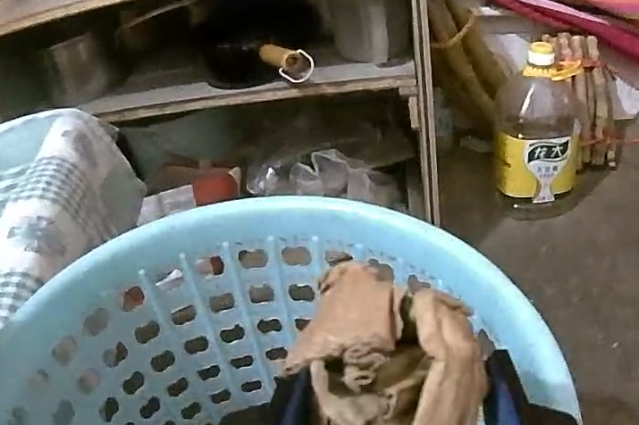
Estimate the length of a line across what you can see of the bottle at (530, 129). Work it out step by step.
Physical span: about 15.5 cm
Endpoints: (497, 128), (579, 131)
Span in pixels = sqrt((579 - 497)^2 + (131 - 128)^2) = 82 px
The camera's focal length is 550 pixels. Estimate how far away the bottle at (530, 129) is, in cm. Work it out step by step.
Depth = focal length * physical span / span in pixels = 550 * 15.5 / 82 = 104.0 cm
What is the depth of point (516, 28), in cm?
112.4
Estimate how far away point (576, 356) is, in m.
0.797
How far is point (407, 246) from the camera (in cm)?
25.5
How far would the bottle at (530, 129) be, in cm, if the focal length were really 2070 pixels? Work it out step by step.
Depth = focal length * physical span / span in pixels = 2070 * 15.5 / 82 = 391.3 cm
